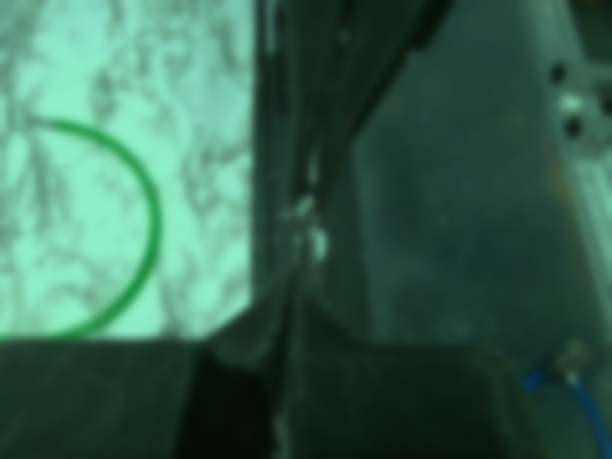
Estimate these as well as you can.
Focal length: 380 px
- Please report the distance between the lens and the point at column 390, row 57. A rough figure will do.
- about 4 inches
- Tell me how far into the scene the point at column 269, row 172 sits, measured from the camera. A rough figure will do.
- about 20 inches
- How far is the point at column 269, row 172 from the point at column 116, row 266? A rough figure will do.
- about 9 inches
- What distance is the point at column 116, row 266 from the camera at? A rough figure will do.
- about 17 inches
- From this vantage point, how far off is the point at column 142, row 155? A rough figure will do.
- about 19 inches
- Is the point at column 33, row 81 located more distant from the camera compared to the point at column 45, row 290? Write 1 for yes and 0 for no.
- 1
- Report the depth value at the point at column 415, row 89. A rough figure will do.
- about 24 inches
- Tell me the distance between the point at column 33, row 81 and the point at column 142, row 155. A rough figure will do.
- about 7 inches
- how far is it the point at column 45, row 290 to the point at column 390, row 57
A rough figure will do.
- about 18 inches
